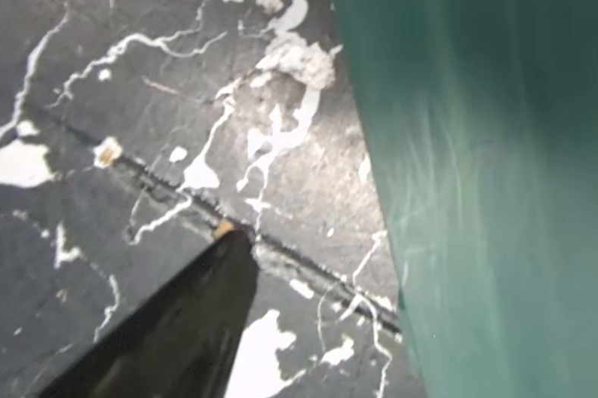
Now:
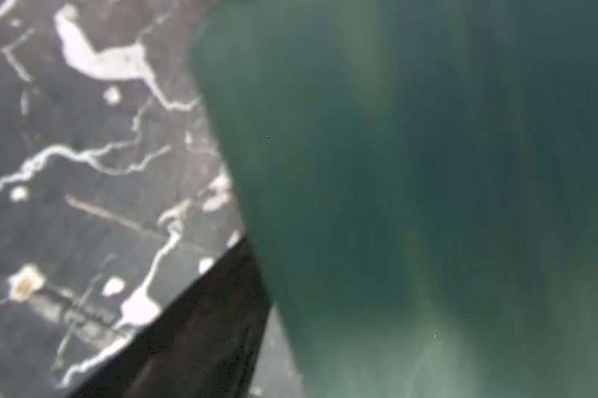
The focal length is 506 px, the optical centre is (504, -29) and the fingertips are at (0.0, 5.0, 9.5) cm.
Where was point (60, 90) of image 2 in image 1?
out of view
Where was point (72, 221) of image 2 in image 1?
[147, 98]
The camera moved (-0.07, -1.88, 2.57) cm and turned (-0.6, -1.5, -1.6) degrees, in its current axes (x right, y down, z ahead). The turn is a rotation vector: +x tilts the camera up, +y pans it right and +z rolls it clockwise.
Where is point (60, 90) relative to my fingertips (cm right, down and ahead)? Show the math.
Same point in image 1: out of view, so can't triangulate
Estimated depth ≈ 8.4 cm
Right of the camera = (x − centre x) × depth ÷ focal length = (60 − 504) × 8.4 ÷ 506 = -7.4 cm
Down from the camera = (y − centre y) × depth ÷ focal length = (90 − (-29)) × 8.4 ÷ 506 = 2.0 cm
From the fingertips = (right, down, depth) − fingertips = (-7.4, 2.0, 8.4) − (0.0, 5.0, 9.5) = (-7.4, -3.0, -1.1) cm
Would the fingertips close on that exact spot? no
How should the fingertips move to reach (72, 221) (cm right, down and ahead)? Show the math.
Same point in image 1: (147, 98)
Lens distortion: small
Without the rotation = (147, 98) rotated by (0.6, 1.5, 1.6) degrees = (164, 81)
Parallax in y = 81 − 221 = -140 px
Pixels from centre = 81 − (-29) = 110 px
Depth = (focal length × move down − pixels from centre × move ahead) ÷ parallax = (506 × (-1.88) − 110 × 2.57) ÷ (-140) = (-951.28 − 282.7) ÷ (-140) = -1233.98 ÷ (-140) = 8.8 cm
Right of the camera ≈ -7.5 cm
Down from the camera ≈ 4.1 cm
From the fingertips = (right, down, depth) − fingertips = (-7.5, 4.1, 8.8) − (0.0, 5.0, 9.5) = (-7.5, -0.9, -0.7) cm
Would the fingertips close on that exact spot? no
